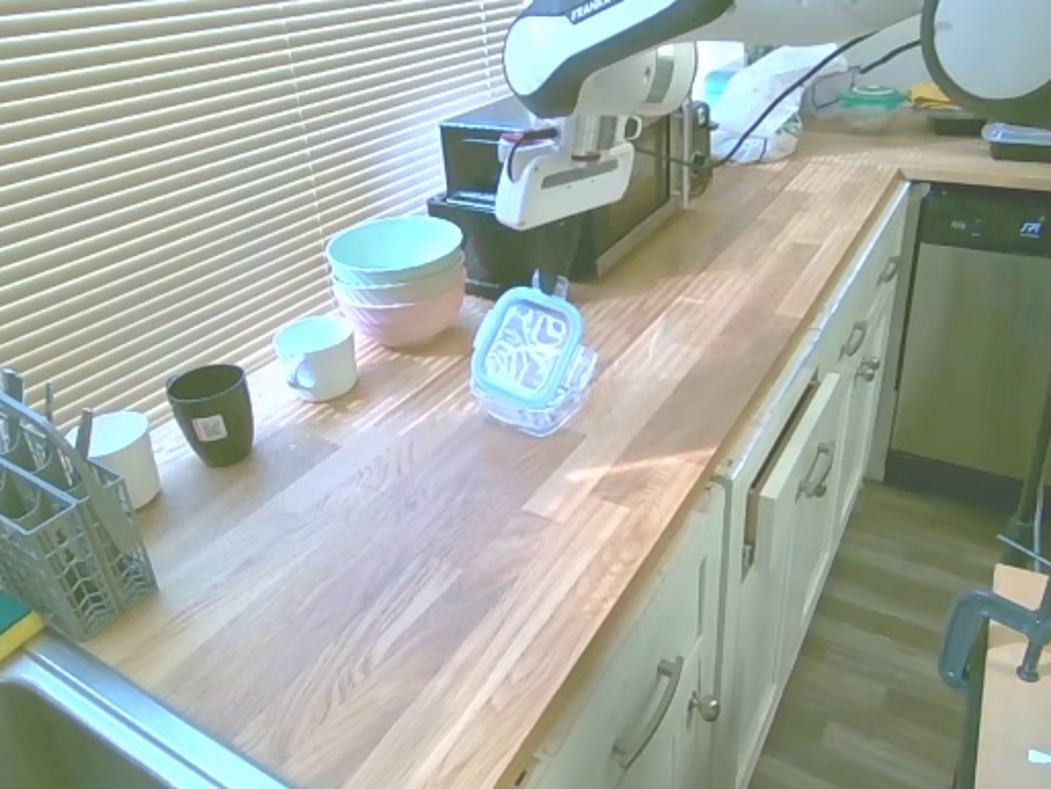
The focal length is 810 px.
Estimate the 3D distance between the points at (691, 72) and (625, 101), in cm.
6.8
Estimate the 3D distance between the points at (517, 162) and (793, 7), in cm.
32.8
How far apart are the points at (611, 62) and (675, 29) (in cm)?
6.8
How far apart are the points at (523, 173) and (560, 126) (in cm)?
6.6
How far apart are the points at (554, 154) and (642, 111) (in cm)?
11.3
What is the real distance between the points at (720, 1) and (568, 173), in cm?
32.6
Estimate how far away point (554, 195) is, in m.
0.83
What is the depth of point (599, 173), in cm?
88.5
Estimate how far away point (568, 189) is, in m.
0.85
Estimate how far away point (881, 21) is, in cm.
50.8
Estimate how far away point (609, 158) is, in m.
0.89
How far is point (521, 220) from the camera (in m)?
0.80
